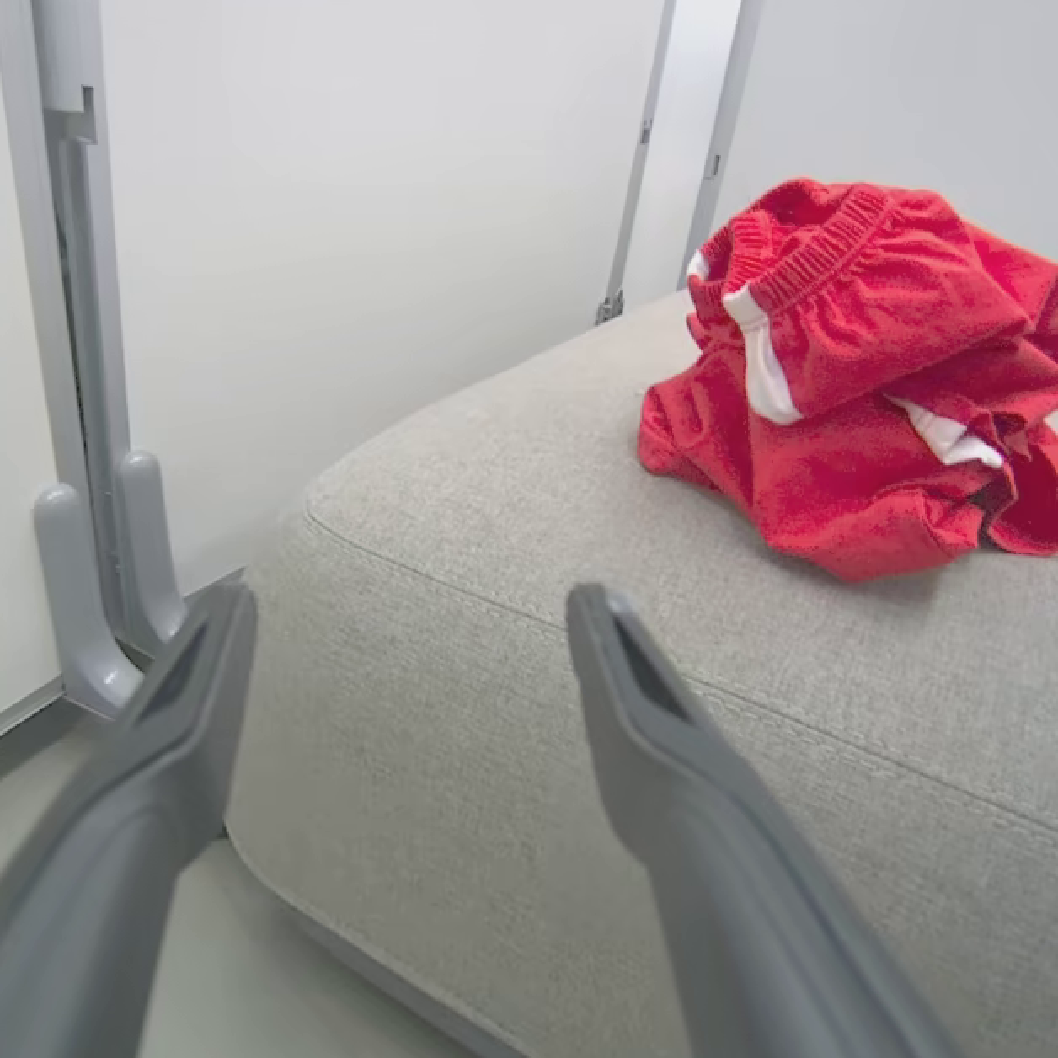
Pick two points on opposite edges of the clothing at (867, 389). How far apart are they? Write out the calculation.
Actual span ≈ 15.7 cm
Opposite edges: (841, 578), (896, 187)
Apparent span = √((896 − 841)² + (578 − 187)²) = 395 px
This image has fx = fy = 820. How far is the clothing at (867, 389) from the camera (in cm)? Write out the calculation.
Depth = focal length × actual span / apparent span = 820 × 15.7 / 395 = 32.6 cm
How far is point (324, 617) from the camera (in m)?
0.38
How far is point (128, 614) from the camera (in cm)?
71.0
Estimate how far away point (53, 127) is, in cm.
51.6
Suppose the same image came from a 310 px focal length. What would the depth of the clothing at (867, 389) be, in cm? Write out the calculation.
Depth = focal length × actual span / apparent span = 310 × 15.7 / 395 = 12.3 cm
